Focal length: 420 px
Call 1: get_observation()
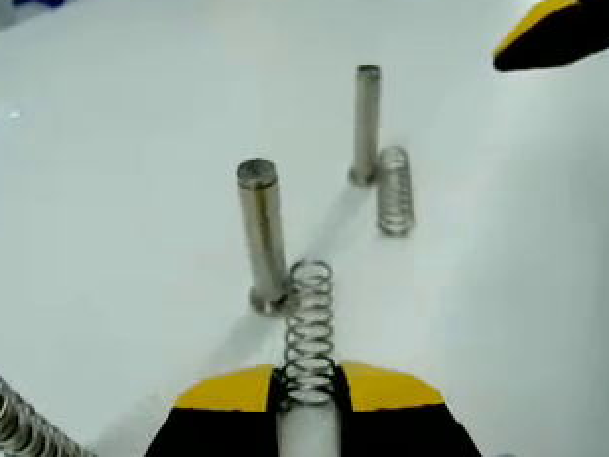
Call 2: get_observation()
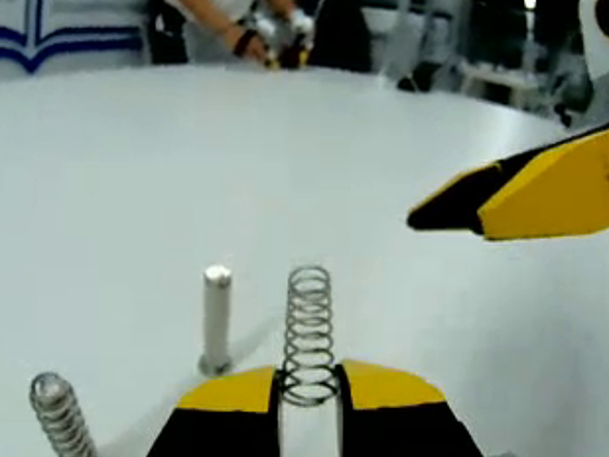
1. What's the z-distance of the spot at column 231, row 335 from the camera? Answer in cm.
About 22.5 centimetres.
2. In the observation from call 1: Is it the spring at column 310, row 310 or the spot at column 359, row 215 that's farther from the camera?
The spot at column 359, row 215.
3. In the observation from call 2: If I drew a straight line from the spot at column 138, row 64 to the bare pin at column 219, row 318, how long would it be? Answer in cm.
About 261.6 centimetres.
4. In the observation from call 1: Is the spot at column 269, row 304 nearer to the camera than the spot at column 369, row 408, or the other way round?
The spot at column 369, row 408.
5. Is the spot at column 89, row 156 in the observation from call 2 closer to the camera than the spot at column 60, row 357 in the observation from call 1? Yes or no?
No.
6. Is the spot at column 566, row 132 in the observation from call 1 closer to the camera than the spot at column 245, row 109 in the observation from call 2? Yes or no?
Yes.
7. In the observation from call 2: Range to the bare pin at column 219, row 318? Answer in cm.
About 18.1 centimetres.
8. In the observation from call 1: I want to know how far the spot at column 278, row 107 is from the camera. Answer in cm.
About 27.4 centimetres.
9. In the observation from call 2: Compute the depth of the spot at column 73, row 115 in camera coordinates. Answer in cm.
About 57.1 centimetres.
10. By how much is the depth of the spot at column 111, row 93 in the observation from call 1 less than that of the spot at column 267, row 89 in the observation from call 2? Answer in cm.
66.8 centimetres.
